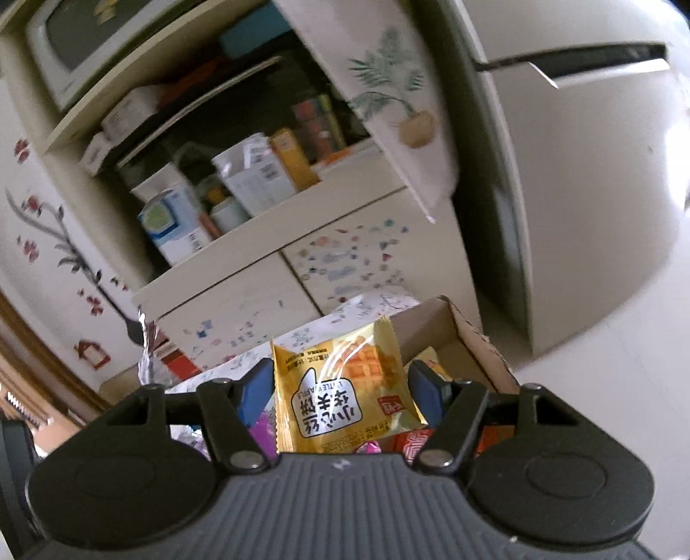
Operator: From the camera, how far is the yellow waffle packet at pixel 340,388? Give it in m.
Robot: Depth: 0.130 m.
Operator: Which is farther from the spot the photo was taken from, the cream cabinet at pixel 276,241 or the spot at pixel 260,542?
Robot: That would be the cream cabinet at pixel 276,241.
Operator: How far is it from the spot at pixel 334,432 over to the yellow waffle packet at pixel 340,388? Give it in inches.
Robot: I'd say 0.8 in.
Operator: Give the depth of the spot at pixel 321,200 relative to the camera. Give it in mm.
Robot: Its depth is about 437 mm.
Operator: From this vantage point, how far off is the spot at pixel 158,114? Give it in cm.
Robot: Its depth is about 39.2 cm.
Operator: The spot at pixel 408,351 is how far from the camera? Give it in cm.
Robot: The camera is 36.5 cm from the spot at pixel 408,351.
